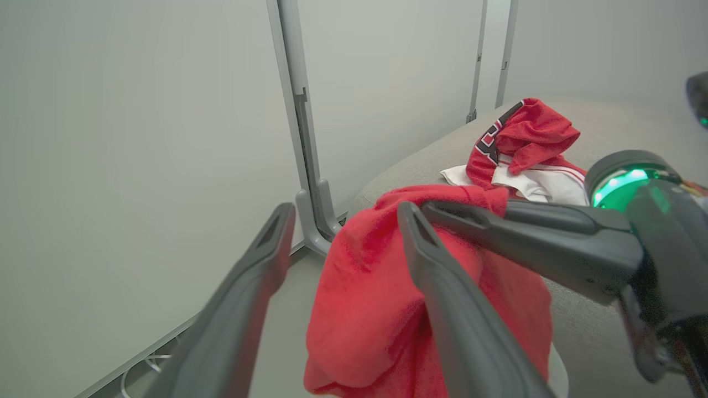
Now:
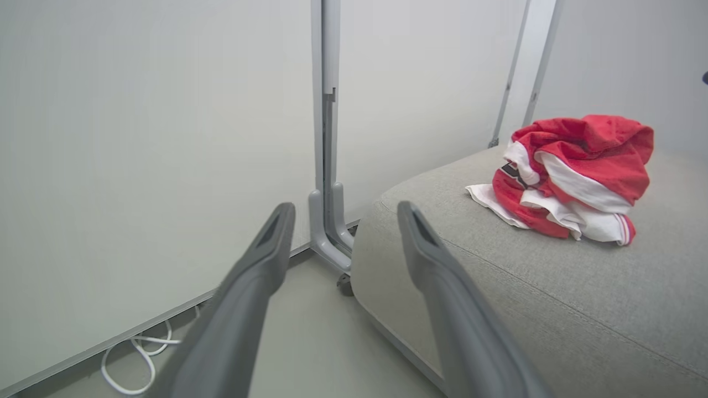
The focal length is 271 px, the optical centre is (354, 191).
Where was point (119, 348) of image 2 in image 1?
[135, 370]
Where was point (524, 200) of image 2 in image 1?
[495, 181]
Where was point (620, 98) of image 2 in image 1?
[587, 57]
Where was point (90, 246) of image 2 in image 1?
[90, 280]
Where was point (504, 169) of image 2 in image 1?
[478, 148]
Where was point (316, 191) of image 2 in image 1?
[302, 191]
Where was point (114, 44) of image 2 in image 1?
[76, 81]
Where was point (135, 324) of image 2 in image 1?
[147, 346]
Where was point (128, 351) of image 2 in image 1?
[145, 371]
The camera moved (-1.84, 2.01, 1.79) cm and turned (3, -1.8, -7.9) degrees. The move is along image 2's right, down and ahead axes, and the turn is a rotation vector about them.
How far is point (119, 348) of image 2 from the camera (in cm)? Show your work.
Match in image 1: (135, 370)
Lens distortion: too large to triangulate
Depth by eye ≈ 56.2 cm
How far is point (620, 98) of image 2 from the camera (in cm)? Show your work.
Match in image 1: (587, 57)
Lens distortion: too large to triangulate
Depth by eye ≈ 102.9 cm
